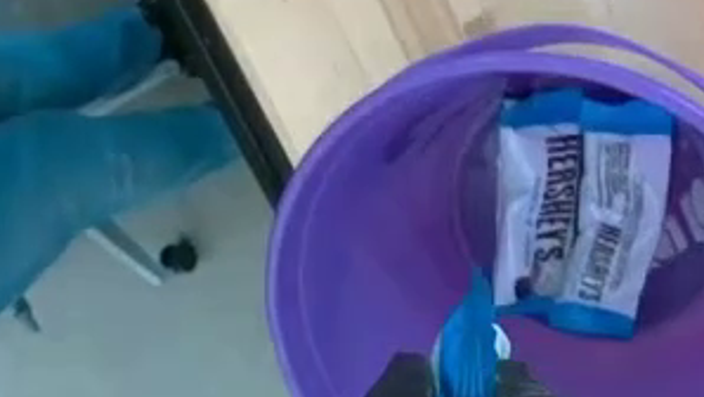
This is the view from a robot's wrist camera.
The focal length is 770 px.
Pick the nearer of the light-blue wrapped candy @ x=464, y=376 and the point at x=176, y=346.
the light-blue wrapped candy @ x=464, y=376
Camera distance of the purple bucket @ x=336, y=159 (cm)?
roughly 20.7 cm
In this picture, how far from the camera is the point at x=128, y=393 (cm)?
roughly 167.3 cm
